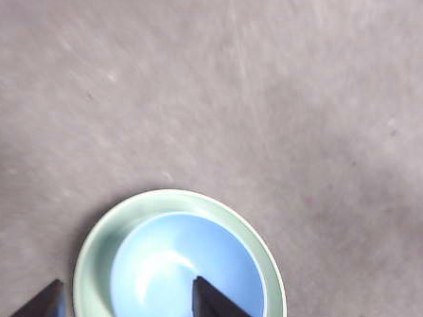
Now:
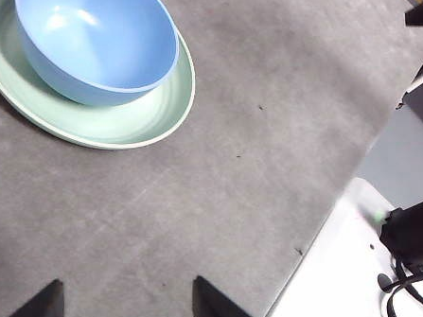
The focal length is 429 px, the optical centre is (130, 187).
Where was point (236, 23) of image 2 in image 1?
[338, 210]
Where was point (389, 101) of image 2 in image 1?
out of view
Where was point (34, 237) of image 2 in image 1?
out of view
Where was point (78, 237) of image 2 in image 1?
out of view
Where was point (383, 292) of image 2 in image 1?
out of view
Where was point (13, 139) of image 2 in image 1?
out of view
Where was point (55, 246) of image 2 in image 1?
out of view
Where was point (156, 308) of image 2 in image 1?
out of view
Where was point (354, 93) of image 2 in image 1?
out of view
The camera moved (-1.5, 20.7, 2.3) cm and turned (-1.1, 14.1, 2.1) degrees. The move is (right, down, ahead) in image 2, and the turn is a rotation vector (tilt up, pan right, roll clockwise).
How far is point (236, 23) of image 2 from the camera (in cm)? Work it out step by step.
In image 1: (338, 210)
Lens distortion: small
Corrected for the turn = (338, 210) rotated by (1.1, -14.1, -2.1) degrees = (220, 195)
Shift in y = 195 - 23 = 172 px
Pixels from centre = 195 - 187 = 8 px
Depth = (focal length * move down - pixels from centre * move ahead) / shift = (429 * 20.7 - 8 * 2.3) / 172 = (8880.3 - 18.4) / 172 = 8861.9 / 172 = 51.5 cm
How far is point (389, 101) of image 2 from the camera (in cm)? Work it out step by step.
In image 1: out of view, so can't triangulate
Estimated depth: about 59.2 cm
